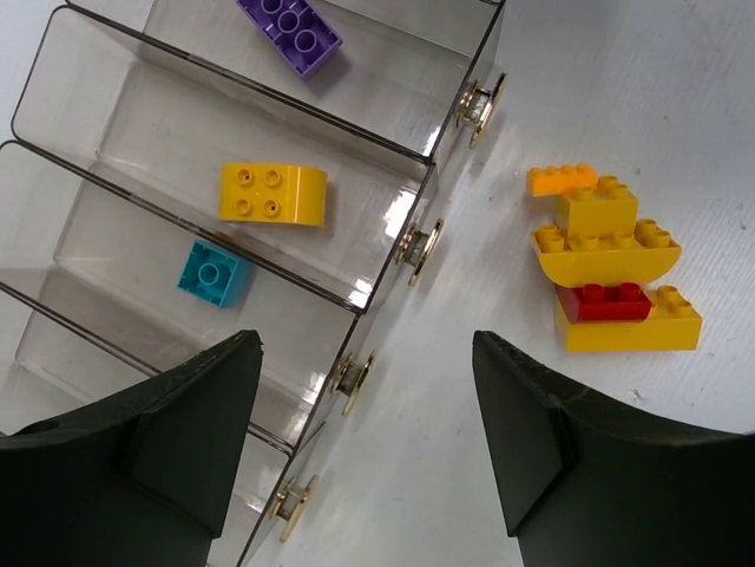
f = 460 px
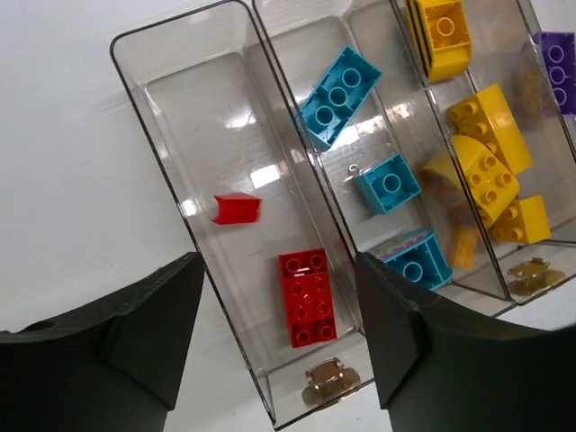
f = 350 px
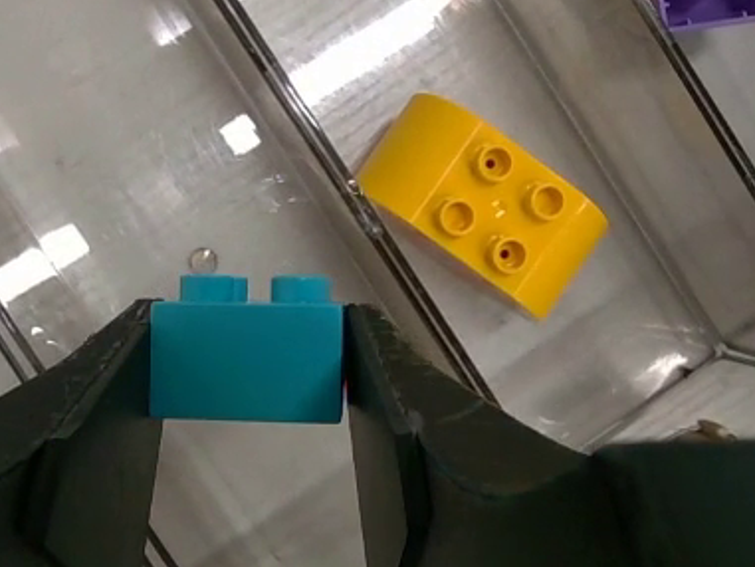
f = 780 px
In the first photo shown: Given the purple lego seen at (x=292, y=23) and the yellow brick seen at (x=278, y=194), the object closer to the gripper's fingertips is the yellow brick.
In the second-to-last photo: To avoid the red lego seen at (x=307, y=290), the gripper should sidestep left.
